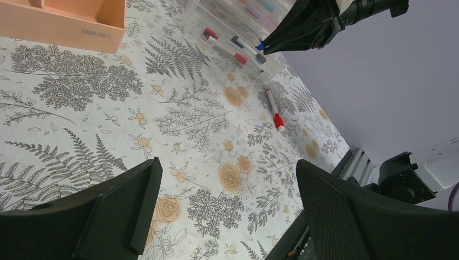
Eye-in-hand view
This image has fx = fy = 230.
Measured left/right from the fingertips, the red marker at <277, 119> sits 100 millimetres to the right.
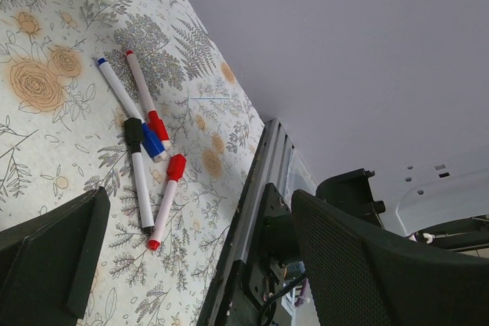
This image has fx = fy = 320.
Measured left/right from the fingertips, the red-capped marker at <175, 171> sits 24 millimetres to the left.
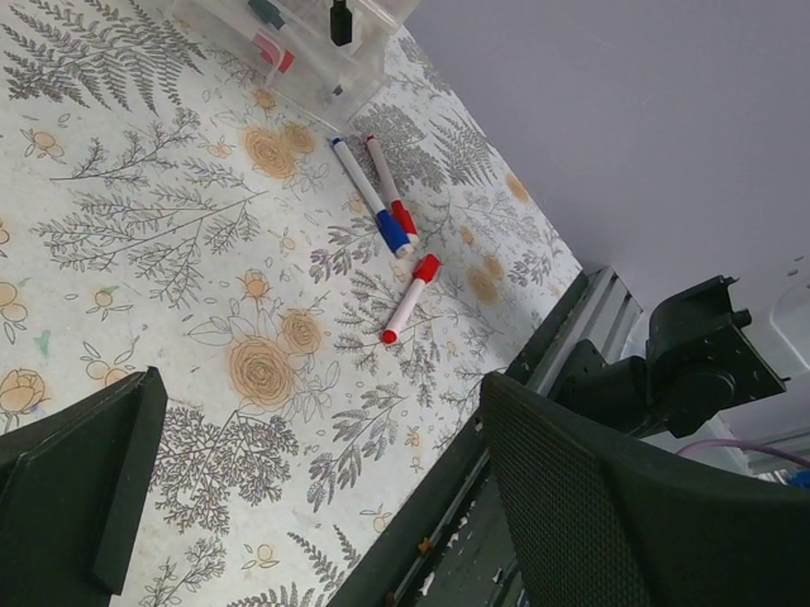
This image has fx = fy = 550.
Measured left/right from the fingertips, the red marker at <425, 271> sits 78 millimetres to the right.
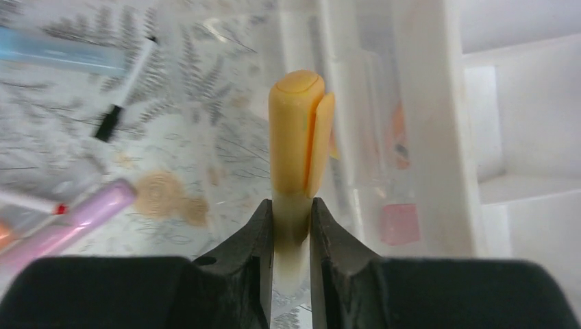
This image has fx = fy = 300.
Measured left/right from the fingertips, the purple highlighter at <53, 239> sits 202 millimetres to the left.
